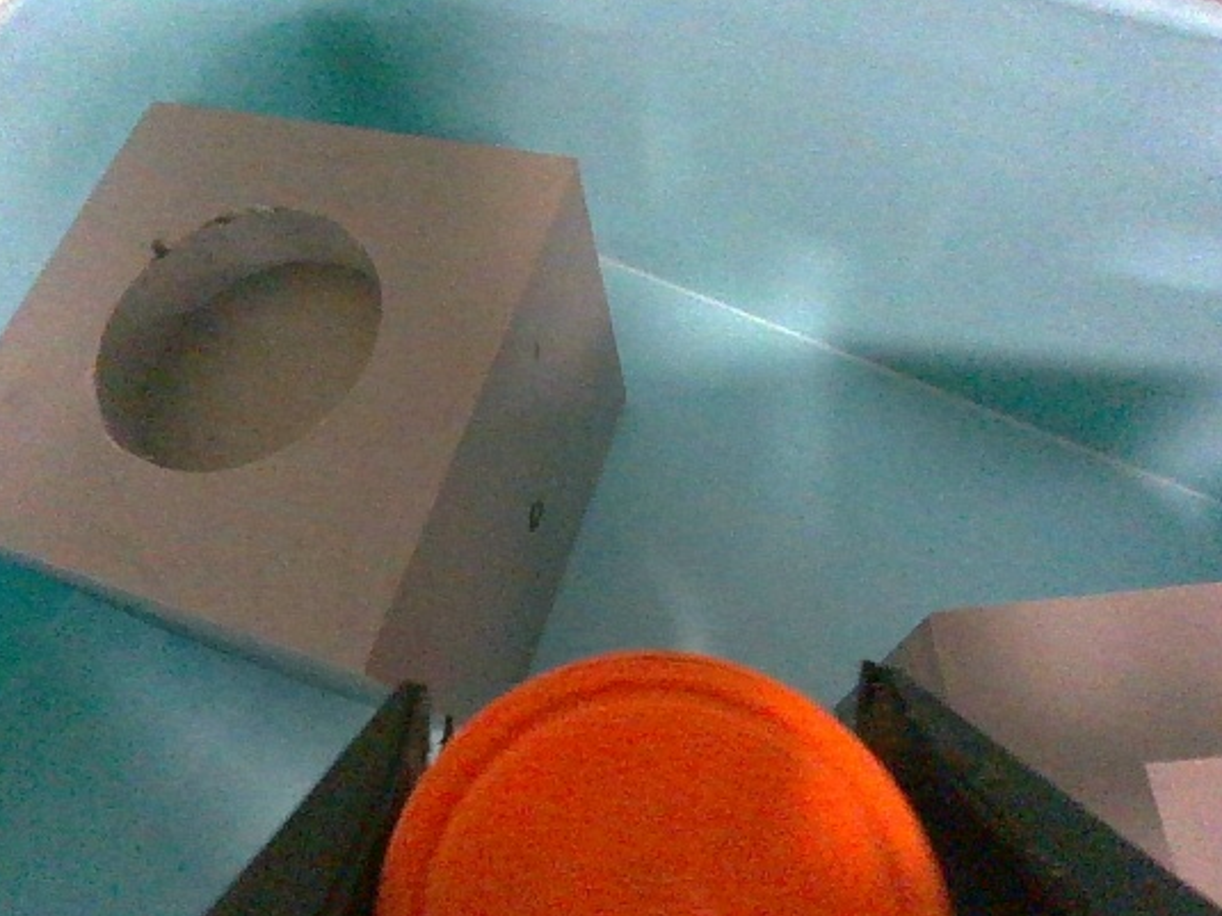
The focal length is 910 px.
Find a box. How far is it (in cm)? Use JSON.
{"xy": [293, 407], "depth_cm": 15.7}
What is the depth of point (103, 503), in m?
0.149
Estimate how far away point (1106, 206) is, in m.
0.155
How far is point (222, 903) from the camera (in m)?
0.066
